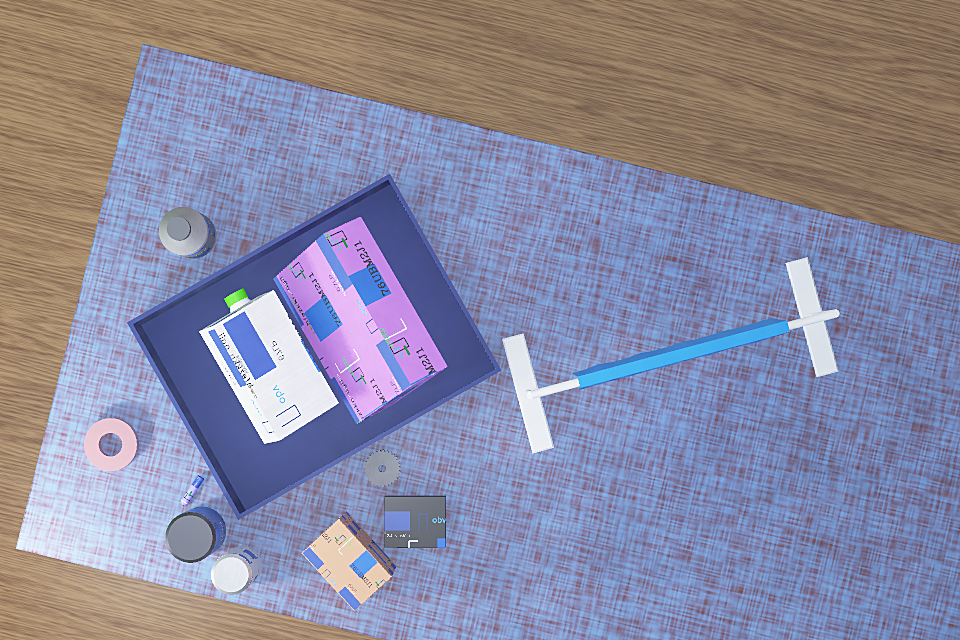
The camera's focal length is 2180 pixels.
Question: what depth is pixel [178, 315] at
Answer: ~2.95 m

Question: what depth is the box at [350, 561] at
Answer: ~2.79 m

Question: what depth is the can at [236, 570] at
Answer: ~2.82 m

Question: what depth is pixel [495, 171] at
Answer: ~2.96 m

